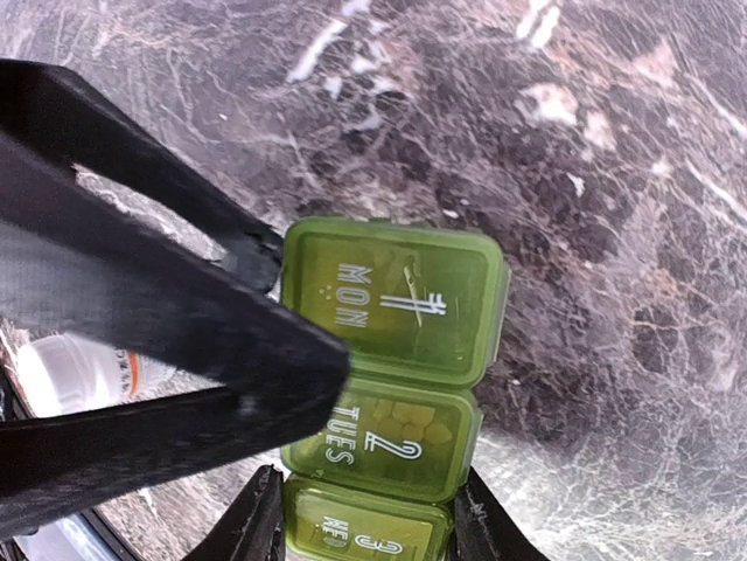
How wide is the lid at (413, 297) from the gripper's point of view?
Probably around 2.7 centimetres.
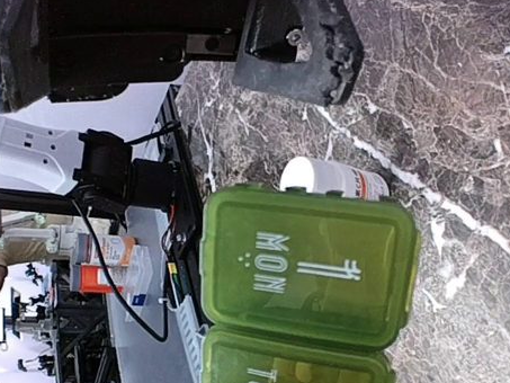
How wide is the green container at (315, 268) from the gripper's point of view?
Probably around 2.7 centimetres.
